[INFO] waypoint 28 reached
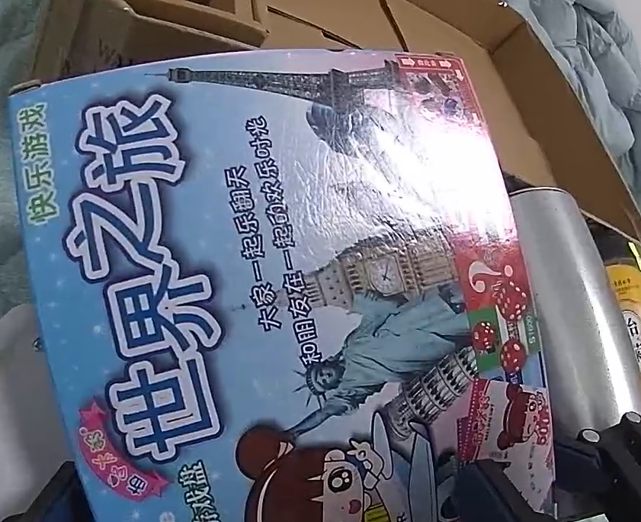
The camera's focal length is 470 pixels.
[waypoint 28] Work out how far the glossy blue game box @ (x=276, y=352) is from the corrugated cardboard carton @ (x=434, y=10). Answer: 55.4 cm
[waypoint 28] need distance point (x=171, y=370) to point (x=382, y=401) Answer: 5.1 cm
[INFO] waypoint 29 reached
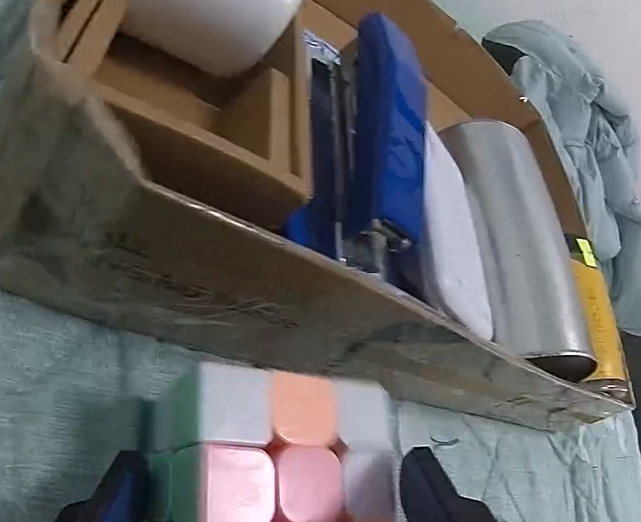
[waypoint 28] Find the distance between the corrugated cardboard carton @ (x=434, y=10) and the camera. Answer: 51.6 cm
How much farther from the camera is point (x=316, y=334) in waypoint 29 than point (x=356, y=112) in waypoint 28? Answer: 4.2 cm
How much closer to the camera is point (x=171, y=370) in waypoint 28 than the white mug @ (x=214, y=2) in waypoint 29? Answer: 5.2 cm
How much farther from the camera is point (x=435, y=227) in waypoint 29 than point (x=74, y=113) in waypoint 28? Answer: 9.5 cm
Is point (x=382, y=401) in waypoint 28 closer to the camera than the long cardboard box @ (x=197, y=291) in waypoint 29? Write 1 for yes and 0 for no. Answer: 1
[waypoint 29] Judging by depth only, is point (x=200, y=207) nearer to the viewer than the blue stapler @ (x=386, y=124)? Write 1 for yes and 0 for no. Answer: 1
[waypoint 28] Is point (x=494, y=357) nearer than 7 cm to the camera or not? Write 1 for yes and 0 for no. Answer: 0
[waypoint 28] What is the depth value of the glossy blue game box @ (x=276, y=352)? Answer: 10.3 cm
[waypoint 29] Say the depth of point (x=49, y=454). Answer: 11.4 cm
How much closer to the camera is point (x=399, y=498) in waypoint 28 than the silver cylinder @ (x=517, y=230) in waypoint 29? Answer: 14.8 cm
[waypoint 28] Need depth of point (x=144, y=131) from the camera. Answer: 9.9 cm
